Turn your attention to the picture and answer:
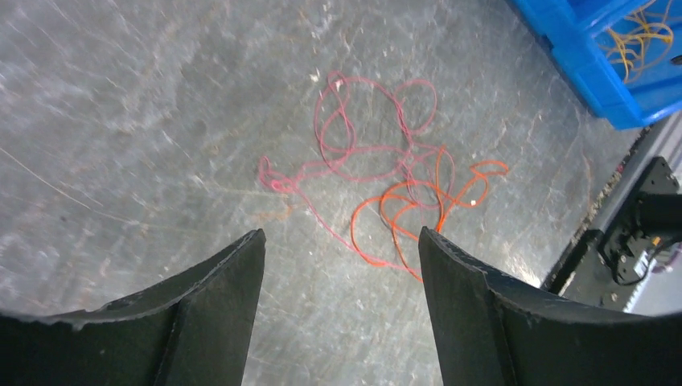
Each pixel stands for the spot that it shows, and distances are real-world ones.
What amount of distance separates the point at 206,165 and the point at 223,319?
0.224 metres

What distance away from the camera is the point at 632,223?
49.3cm

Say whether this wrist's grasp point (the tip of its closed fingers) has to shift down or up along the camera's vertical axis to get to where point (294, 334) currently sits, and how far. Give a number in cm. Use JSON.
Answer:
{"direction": "down", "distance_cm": 11.1}

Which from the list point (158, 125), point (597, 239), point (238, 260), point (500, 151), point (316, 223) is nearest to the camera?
point (238, 260)

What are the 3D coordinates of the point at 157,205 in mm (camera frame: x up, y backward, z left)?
(-10, -281, 154)

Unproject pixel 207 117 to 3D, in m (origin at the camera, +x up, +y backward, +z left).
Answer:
(0.065, -0.297, 0.119)

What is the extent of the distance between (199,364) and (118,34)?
0.965 ft

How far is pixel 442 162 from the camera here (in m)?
0.387

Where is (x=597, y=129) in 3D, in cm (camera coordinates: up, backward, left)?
(9.1, -48.8, -35.8)

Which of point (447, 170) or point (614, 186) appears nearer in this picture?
point (447, 170)

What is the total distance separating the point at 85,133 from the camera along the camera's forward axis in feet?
0.865

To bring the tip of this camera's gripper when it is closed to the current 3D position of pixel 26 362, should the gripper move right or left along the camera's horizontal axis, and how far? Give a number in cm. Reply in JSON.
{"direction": "left", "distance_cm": 3.6}

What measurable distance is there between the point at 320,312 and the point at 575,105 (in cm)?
43.7

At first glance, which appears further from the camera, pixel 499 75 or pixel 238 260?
pixel 499 75

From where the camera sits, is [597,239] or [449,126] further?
[597,239]

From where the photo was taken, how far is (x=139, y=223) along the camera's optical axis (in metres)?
0.275

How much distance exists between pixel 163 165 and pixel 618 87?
0.514m

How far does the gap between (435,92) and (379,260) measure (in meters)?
0.195

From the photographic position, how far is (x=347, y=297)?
13.39 inches

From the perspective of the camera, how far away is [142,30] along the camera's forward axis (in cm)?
28.0

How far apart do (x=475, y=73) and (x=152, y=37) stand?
338 millimetres

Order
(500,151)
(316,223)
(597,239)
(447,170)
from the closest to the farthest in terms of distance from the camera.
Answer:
(316,223) → (447,170) → (500,151) → (597,239)

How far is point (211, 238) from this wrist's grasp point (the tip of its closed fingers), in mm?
186

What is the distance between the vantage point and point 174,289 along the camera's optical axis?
0.278 feet

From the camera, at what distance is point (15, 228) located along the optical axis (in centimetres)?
24.7

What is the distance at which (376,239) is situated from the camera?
0.354 meters

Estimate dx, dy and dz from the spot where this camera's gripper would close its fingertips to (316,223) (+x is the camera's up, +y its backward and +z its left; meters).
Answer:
(-0.009, -0.181, 0.026)
